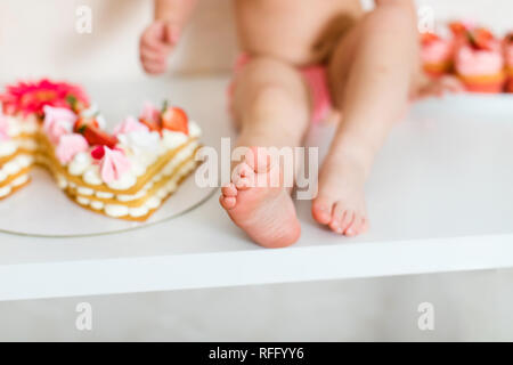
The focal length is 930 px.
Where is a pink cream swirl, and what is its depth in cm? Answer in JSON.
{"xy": [479, 61], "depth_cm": 124.4}
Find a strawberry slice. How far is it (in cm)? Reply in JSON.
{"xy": [94, 134], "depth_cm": 100.4}
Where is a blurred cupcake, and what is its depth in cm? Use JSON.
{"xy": [480, 62], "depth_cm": 124.3}
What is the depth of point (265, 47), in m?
1.22
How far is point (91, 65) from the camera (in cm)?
135.9
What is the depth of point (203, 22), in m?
1.36
